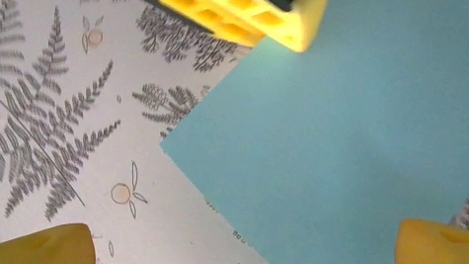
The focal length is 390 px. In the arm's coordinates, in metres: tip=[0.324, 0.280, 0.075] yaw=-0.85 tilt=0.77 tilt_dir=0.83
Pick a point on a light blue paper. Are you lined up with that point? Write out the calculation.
Light blue paper: at (353, 135)
Going straight down, the gripper lands at: (258, 235)
Error right in the picture ≈ 0.037 m
Error up in the picture ≈ 0.034 m
Picture right, in the arm's axes = (cos(yaw), sin(yaw)) = (cos(-0.85), sin(-0.85)) = (0.660, -0.751)
Picture up, in the arm's axes = (-sin(yaw), cos(yaw)) = (0.751, 0.660)
Move = error right × picture right + error up × picture up = 0.037 × (0.660, -0.751) + 0.034 × (0.751, 0.660) = (0.050, -0.005) m
Target = tip + move = (0.324, 0.280) + (0.050, -0.005) = (0.374, 0.275) m
Distance to move = √(0.050² + (-0.005)²) = 0.050 m
Lined up (within 0.02 m)? 0.050 ≥ 0.02, so no
